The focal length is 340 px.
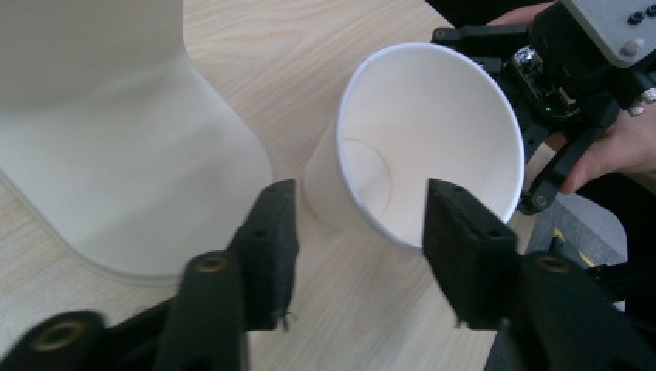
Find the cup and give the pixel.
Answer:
(418, 147)

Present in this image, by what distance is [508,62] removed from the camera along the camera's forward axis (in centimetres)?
19.2

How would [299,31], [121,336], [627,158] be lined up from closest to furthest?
[121,336] < [627,158] < [299,31]

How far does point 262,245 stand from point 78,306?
0.11 metres

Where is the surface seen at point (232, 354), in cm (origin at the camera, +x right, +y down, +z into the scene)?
(-1.4, 2.5, 4.8)

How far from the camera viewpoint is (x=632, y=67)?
13.8cm

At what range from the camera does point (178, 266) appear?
14.5 cm

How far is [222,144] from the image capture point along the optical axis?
17.9 centimetres

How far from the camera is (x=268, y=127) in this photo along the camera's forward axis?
0.21 m

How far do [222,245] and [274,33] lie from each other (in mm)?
173

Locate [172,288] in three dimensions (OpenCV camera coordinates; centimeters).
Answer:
(-6.9, 4.6, 14.9)

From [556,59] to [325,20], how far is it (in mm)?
186

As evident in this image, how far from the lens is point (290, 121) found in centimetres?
21.8

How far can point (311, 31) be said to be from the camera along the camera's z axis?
27.1cm

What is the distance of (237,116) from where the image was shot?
190 mm

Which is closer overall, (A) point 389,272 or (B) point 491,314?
(B) point 491,314

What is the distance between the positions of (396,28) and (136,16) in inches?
9.57

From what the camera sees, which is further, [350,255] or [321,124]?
[321,124]
